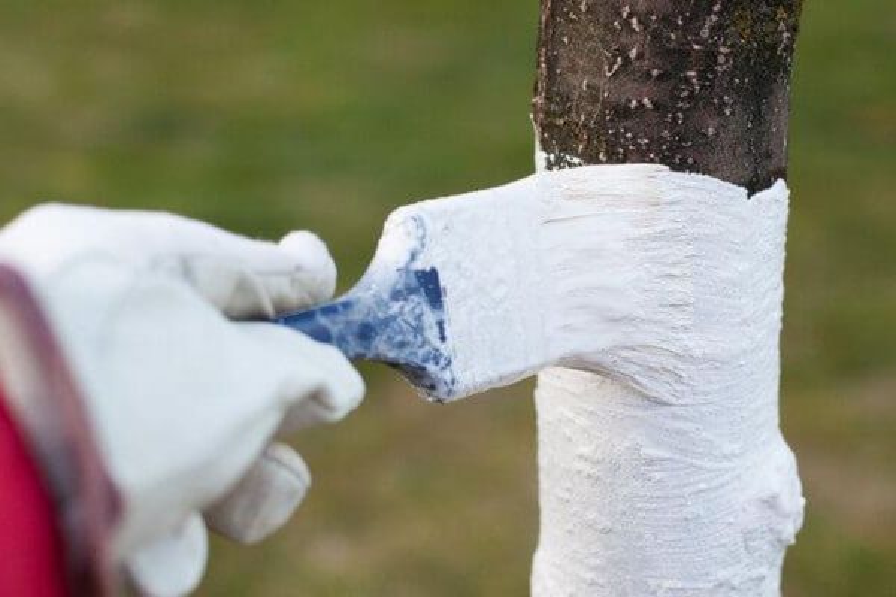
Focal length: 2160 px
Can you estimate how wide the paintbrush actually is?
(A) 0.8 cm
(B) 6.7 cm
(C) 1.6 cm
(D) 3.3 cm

(B)

